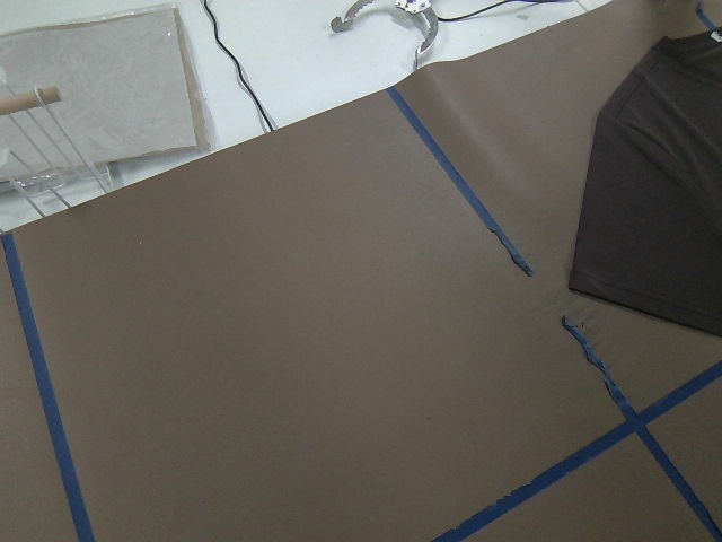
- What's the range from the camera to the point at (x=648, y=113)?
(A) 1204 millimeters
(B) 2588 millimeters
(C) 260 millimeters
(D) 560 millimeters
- (D) 560 millimeters
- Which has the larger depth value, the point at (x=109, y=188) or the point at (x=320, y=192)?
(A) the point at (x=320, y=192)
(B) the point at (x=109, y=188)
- (B) the point at (x=109, y=188)
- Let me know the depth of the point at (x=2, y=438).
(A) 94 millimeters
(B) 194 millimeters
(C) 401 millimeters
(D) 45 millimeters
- (C) 401 millimeters
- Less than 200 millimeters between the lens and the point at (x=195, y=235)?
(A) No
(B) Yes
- (A) No
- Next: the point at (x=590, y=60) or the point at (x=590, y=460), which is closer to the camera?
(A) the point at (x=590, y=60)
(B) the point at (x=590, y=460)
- (B) the point at (x=590, y=460)
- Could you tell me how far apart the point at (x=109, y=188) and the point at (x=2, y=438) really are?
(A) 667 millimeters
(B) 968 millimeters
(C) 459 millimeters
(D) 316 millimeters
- (D) 316 millimeters
